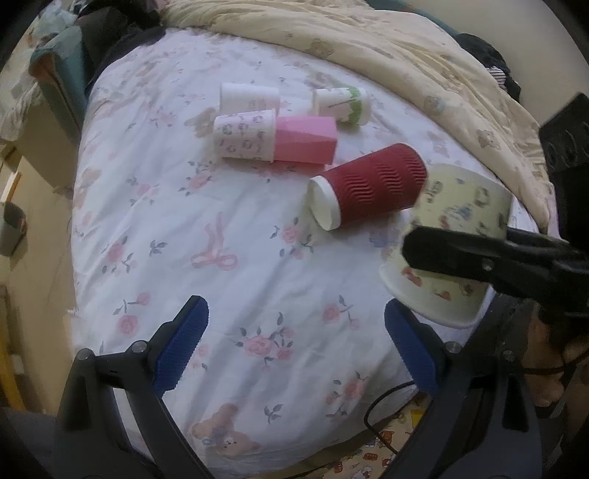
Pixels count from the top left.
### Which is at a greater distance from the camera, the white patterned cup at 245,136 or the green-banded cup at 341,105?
The green-banded cup, it's more distant.

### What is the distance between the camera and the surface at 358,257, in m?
0.253 metres, roughly.

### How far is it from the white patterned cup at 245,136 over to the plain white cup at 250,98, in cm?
Around 7.5 centimetres.

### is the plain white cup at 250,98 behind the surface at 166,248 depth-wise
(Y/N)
Y

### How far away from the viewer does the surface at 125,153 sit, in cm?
Roughly 23.7 centimetres from the viewpoint.

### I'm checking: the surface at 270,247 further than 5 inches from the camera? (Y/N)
Y

